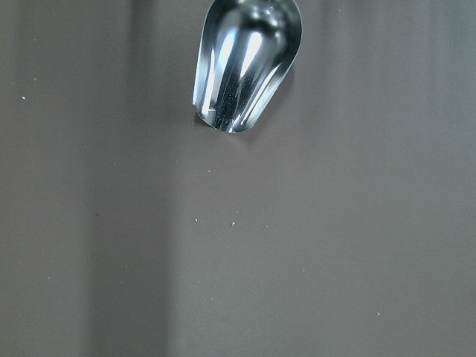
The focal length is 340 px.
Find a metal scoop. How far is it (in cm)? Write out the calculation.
Pixel: (250, 36)
Endpoints: (199, 57), (288, 70)
Span in the image = √((288 - 199)² + (70 - 57)²) = 90 px
True span ≈ 9.0 cm
Depth = focal length · true span / span in the image = 340 · 9.0 / 90 = 34.0 cm
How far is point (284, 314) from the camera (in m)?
0.38
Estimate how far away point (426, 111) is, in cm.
38.1
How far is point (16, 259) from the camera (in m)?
0.37
